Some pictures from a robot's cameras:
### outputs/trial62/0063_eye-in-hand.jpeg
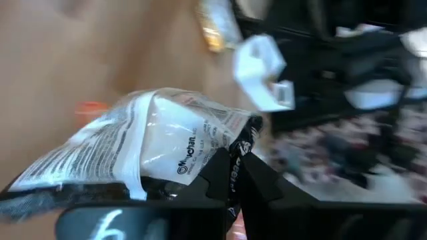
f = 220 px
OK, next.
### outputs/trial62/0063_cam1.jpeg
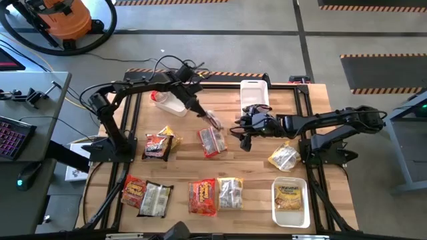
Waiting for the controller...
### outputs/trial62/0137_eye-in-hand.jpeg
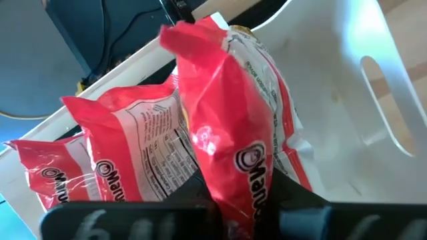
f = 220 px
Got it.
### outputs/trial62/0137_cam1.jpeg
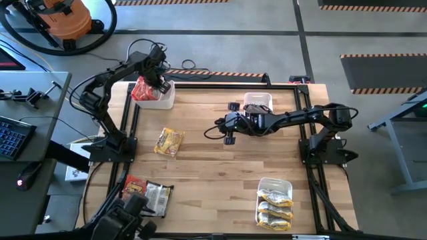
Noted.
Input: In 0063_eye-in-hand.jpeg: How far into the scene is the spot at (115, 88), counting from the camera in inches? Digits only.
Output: 9.7
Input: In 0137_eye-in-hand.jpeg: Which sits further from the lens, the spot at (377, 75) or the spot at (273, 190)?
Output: spot at (377, 75)
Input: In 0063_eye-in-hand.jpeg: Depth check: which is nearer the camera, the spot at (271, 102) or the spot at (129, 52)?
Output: spot at (129, 52)
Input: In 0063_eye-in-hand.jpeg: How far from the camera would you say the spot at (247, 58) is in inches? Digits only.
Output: 20.3
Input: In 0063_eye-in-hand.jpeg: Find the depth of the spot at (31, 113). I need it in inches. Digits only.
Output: 6.9
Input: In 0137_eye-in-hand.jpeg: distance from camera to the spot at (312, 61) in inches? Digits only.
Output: 6.8
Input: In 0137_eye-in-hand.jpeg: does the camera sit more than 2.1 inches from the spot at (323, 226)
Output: no
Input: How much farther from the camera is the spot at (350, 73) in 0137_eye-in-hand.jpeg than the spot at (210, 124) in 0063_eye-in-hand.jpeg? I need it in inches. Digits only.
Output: 2.2
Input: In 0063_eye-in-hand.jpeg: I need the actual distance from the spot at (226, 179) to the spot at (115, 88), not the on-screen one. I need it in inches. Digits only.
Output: 8.6
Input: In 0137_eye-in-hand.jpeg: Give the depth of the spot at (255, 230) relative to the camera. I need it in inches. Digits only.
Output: 2.7
